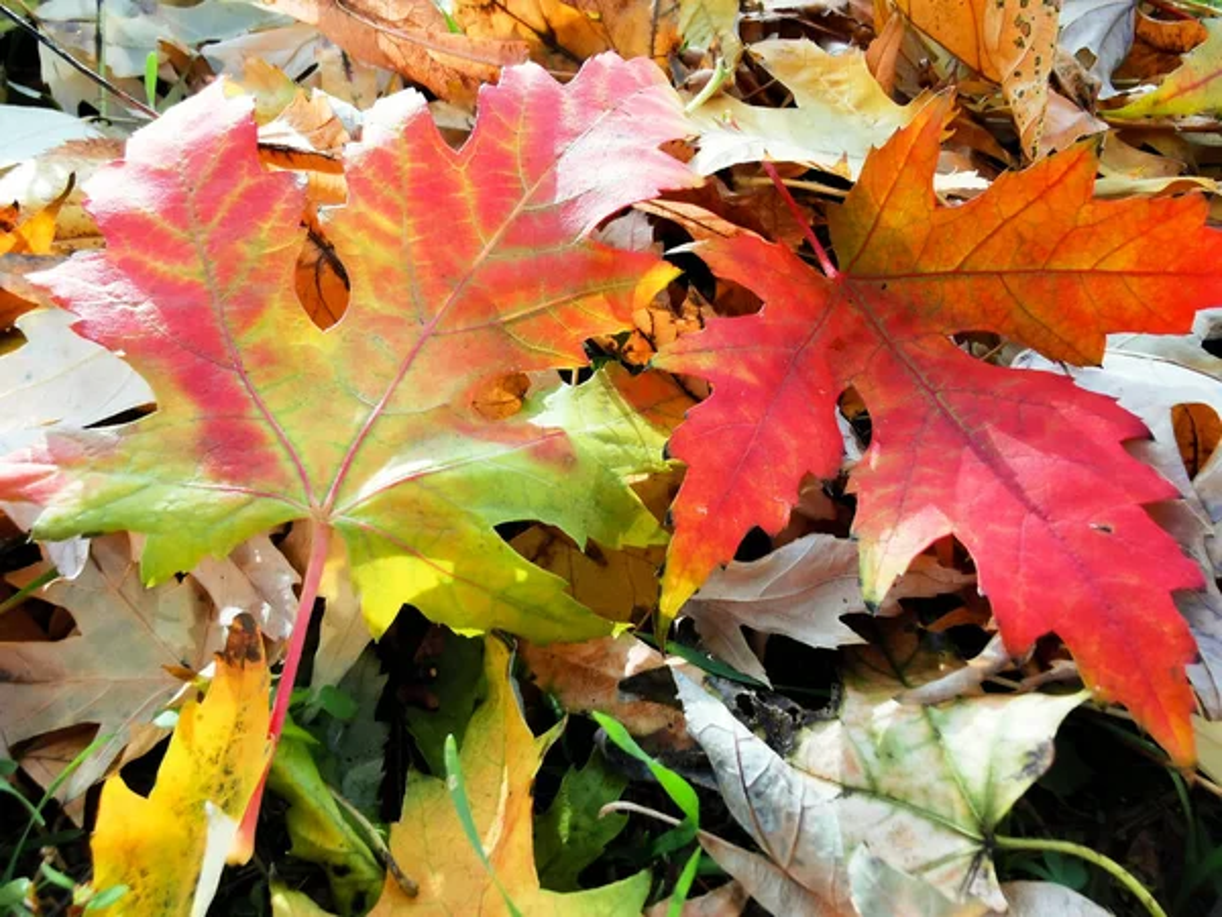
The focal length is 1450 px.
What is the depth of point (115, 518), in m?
0.233
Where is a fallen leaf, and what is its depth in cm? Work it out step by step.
Pixel: (884, 777)
Endpoints: (721, 793), (1047, 765)
Apparent size = sqrt((1047 - 721)^2 + (793 - 765)^2) = 327 px
Real size ≈ 5.3 cm
Distance from the camera = focal length * real size / apparent size = 1450 * 5.3 / 327 = 23.5 cm
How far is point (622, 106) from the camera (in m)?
0.246
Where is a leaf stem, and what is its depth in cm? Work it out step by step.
Pixel: (288, 679)
Endpoints: (239, 854), (324, 528)
Apparent size = sqrt((324 - 239)^2 + (854 - 528)^2) = 337 px
Real size ≈ 5.6 cm
Distance from the camera = focal length * real size / apparent size = 1450 * 5.6 / 337 = 24.1 cm
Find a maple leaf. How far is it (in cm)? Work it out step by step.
Pixel: (962, 406)
Endpoints: (717, 241), (1194, 651)
Apparent size = sqrt((1194 - 717)^2 + (651 - 241)^2) = 629 px
Real size ≈ 10.4 cm
Distance from the camera = focal length * real size / apparent size = 1450 * 10.4 / 629 = 24.0 cm
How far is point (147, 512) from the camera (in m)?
0.235
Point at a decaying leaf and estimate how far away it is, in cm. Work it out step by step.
Pixel: (799, 598)
Endpoints: (685, 614), (970, 577)
Apparent size = sqrt((970 - 685)^2 + (614 - 577)^2) = 287 px
Real size ≈ 5.2 cm
Distance from the camera = focal length * real size / apparent size = 1450 * 5.2 / 287 = 26.3 cm
